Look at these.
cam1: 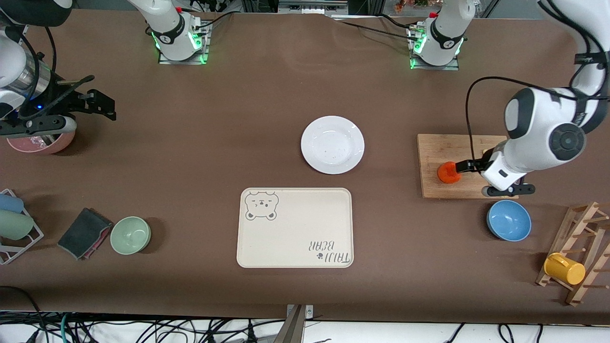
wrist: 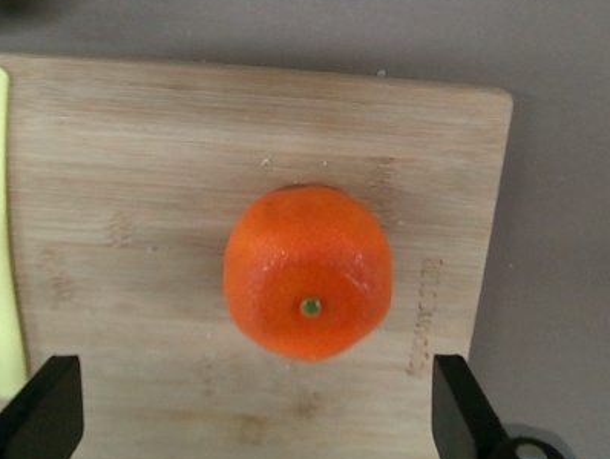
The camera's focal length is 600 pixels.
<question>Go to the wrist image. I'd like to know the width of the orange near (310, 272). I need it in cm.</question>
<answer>about 7.0 centimeters</answer>
